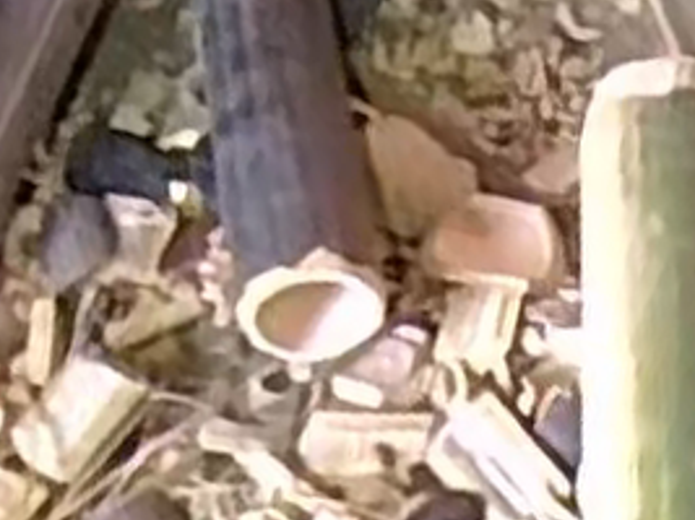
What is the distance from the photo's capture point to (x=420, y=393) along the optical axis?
72.9 cm

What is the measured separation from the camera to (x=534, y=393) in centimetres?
71.2

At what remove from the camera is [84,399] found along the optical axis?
73.5cm

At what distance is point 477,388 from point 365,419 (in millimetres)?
45

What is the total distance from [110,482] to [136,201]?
0.413 ft

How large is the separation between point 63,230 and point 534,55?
217mm

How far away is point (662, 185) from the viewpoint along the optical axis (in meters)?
0.63

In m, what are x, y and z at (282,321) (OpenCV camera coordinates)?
(-0.025, 0.023, 0.719)

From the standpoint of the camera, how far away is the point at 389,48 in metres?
0.82

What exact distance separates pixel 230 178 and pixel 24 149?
0.11 m

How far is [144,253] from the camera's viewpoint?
2.519 ft

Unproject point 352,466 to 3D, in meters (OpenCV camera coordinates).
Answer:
(0.002, 0.078, 0.705)

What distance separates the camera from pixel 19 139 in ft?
2.60

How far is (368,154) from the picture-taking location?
775 millimetres

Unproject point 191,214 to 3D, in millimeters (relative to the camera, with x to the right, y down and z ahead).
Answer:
(-64, -19, 774)

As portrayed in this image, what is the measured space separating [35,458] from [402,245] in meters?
0.17

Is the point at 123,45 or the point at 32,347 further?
the point at 123,45

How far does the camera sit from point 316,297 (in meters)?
0.72
